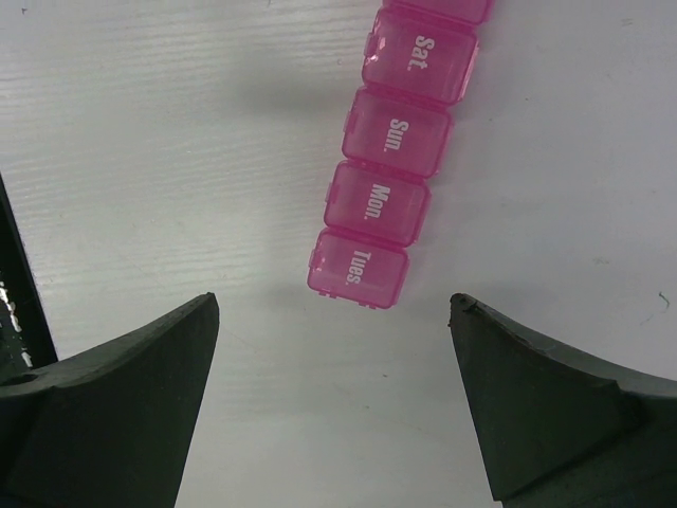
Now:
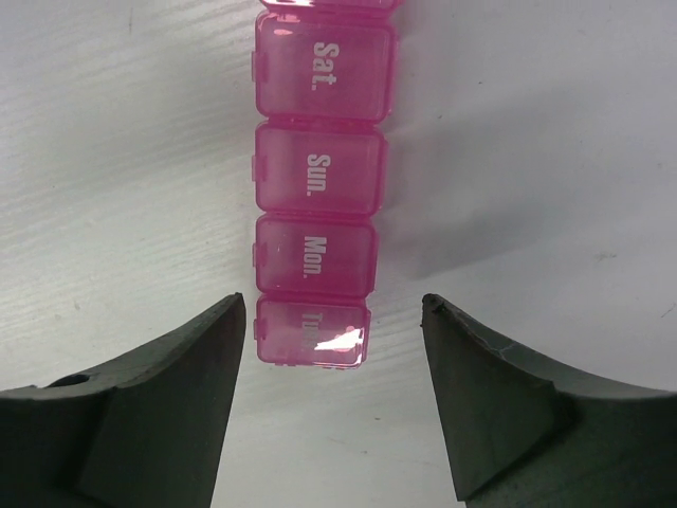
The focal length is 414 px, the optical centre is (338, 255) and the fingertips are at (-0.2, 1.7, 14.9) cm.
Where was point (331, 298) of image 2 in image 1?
[381, 241]
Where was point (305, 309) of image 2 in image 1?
[358, 247]
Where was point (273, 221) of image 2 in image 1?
[350, 167]
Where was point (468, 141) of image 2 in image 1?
[508, 144]
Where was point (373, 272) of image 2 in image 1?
[420, 225]
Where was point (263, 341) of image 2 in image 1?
[315, 269]
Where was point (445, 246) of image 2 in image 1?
[473, 227]
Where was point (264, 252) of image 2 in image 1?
[337, 191]
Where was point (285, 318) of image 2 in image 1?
[339, 251]
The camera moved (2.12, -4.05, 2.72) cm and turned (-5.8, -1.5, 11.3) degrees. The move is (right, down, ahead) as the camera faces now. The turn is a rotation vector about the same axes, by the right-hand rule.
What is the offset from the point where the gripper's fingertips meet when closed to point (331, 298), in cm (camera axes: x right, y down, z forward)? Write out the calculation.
In image 1: (381, 241)
Lens distortion: small
With the camera's turn undone = (381, 241) rotated by (5.8, 1.5, -11.3) degrees = (385, 190)
Parallax in y = 190 − 298 = -108 px
Pixels from centre = 190 − 255 = -65 px
Depth = (focal length × move down − pixels from centre × move ahead) / parallax = (414 × (-4.05) − (-65) × 2.72) / (-108) = (-1676.7 − (-176.8)) / (-108) = -1499.9 / (-108) = 13.9 cm
Right of the camera = (x − centre x) × depth / focal length = (331 − 338) × 13.9 / 414 = -0.2 cm
Down from the camera = (y − centre y) × depth / focal length = (298 − 255) × 13.9 / 414 = 1.4 cm
Offset = (right, down, depth) − fingertips = (-0.2, 1.4, 13.9) − (-0.2, 1.7, 14.9) = (0.0, -0.3, -1.0) cm
Is that point where the fingertips would close? yes
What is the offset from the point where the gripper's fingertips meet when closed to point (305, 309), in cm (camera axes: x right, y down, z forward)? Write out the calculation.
In image 1: (358, 247)
Lens distortion: small
With the camera's turn undone = (358, 247) rotated by (5.8, 1.5, -11.3) degrees = (363, 200)
Parallax in y = 200 − 309 = -109 px
Pixels from centre = 200 − 255 = -55 px
Depth = (focal length × move down − pixels from centre × move ahead) / parallax = (414 × (-4.05) − (-55) × 2.72) / (-109) = (-1676.7 − (-149.6)) / (-109) = -1527.1 / (-109) = 14.0 cm
Right of the camera = (x − centre x) × depth / focal length = (305 − 338) × 14.0 / 414 = -1.1 cm
Down from the camera = (y − centre y) × depth / focal length = (309 − 255) × 14.0 / 414 = 1.8 cm
Offset = (right, down, depth) − fingertips = (-1.1, 1.8, 14.0) − (-0.2, 1.7, 14.9) = (-0.9, 0.1, -0.9) cm
Is that point where the fingertips would close? yes
